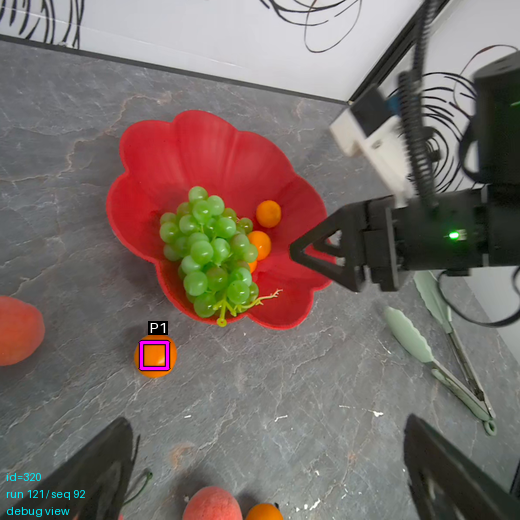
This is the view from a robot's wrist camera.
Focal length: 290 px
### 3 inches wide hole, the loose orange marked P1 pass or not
Yes

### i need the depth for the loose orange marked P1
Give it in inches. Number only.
8.9

